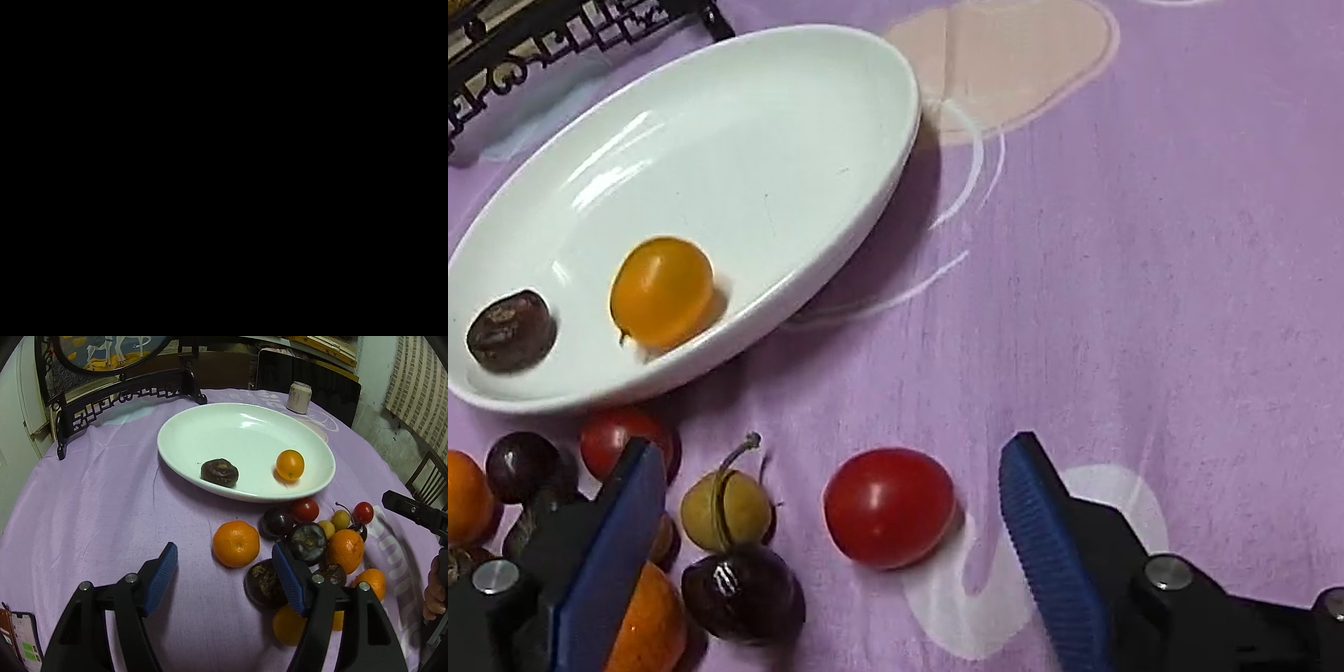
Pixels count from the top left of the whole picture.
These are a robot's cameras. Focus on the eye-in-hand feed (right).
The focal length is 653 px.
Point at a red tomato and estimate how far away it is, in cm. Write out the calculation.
Position in the image: (889, 506)
Edge pixels: (827, 528), (955, 486)
Apparent size = √((955 − 827)² + (528 − 486)²) = 135 px
True size ≈ 3.2 cm
Depth = focal length × true size / apparent size = 653 × 3.2 / 135 = 15.5 cm
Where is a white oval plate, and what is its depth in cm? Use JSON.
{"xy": [900, 100], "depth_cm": 26.0}
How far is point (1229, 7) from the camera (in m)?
0.260
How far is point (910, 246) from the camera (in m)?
0.236
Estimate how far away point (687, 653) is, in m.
0.157
